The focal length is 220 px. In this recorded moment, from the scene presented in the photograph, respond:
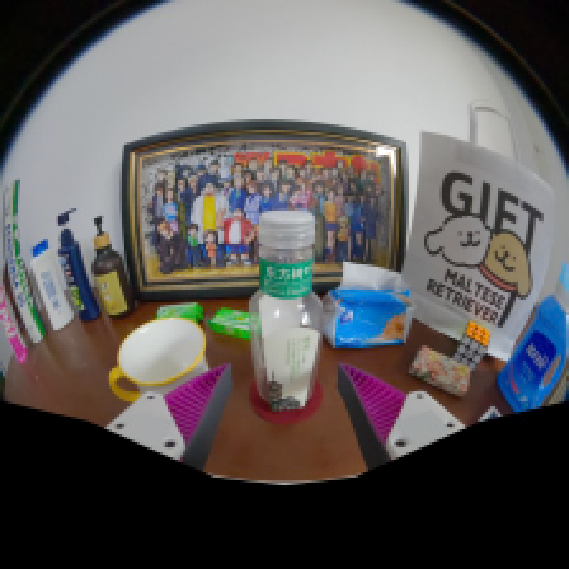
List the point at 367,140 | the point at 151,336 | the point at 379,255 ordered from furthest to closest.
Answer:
the point at 379,255 → the point at 367,140 → the point at 151,336

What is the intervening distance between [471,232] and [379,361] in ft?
0.830

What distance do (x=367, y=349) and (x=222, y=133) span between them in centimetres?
44.4

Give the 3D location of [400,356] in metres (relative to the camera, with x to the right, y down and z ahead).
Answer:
(0.173, 0.112, 0.291)

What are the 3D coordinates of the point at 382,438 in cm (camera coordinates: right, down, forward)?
(3.8, 6.2, 6.5)

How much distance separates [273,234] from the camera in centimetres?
14.8

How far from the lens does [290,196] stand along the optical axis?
393 millimetres

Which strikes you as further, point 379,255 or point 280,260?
point 379,255

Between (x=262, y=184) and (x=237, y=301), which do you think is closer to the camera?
(x=262, y=184)

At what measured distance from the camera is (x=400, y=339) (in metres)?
0.306

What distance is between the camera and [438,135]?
0.759ft

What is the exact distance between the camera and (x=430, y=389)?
8.98 inches

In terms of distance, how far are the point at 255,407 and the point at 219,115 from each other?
1.692 ft

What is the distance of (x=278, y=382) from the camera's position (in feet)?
0.615

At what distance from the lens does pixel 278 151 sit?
0.367 m

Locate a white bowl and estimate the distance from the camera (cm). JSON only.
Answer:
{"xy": [161, 349], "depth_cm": 21.6}

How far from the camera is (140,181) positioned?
335mm

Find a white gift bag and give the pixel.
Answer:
(483, 242)

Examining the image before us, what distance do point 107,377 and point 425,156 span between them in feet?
2.005
